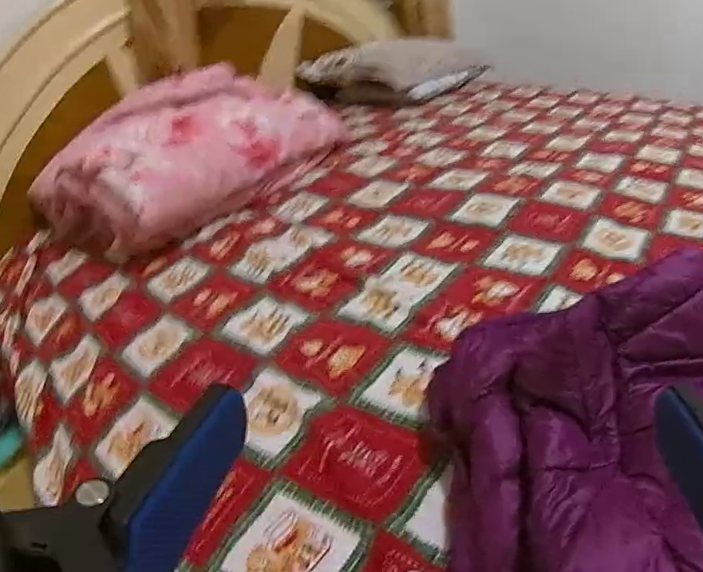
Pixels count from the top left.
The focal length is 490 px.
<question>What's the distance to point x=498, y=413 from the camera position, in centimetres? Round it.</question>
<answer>29 cm</answer>
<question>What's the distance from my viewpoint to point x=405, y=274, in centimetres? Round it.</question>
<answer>58 cm</answer>
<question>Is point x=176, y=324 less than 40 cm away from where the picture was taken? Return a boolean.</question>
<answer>False</answer>
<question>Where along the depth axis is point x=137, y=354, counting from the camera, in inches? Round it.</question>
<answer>20 in</answer>
